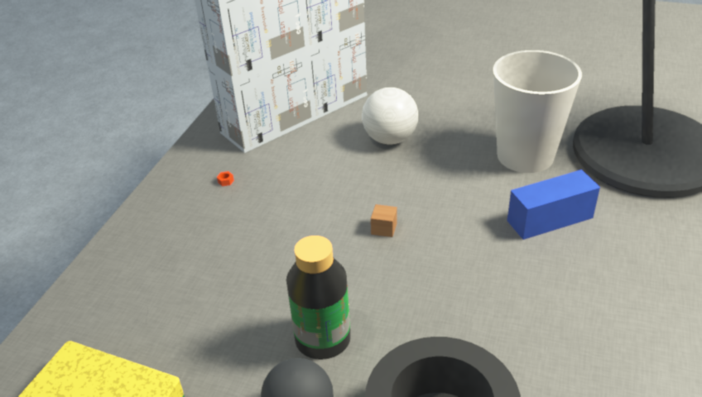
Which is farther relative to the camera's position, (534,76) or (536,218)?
(534,76)

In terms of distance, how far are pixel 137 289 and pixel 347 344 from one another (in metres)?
0.22

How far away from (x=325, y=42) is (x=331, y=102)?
3.32 inches

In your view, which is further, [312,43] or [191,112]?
[191,112]

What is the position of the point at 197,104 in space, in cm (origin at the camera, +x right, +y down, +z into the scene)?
(-46.1, -28.2, 216.2)

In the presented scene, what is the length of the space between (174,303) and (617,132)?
1.734 ft

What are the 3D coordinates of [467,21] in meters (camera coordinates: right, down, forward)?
(0.179, -0.273, 1.105)

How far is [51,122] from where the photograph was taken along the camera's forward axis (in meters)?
2.12

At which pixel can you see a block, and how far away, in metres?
(383, 220), 0.725 metres

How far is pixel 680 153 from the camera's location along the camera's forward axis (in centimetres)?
79.5

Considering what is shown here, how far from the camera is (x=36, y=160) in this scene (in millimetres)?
1974

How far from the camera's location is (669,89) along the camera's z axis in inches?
36.61

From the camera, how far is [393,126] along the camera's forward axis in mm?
821

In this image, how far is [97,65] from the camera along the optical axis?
2377 millimetres

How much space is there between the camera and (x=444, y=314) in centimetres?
65.5

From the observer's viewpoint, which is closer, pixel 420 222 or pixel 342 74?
pixel 420 222

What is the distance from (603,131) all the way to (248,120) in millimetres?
413

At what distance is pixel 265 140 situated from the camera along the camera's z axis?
874mm
